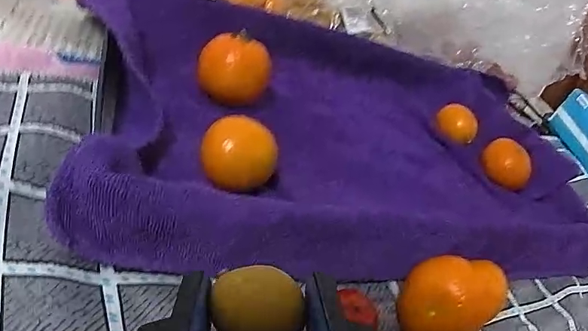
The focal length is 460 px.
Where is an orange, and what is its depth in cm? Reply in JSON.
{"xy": [236, 145], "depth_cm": 19.9}
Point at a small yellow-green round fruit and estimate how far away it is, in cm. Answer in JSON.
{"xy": [257, 304], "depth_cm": 10.7}
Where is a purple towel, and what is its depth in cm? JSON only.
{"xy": [345, 172], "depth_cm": 25.9}
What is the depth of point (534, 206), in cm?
29.7
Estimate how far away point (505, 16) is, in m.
0.404
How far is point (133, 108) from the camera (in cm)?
21.5
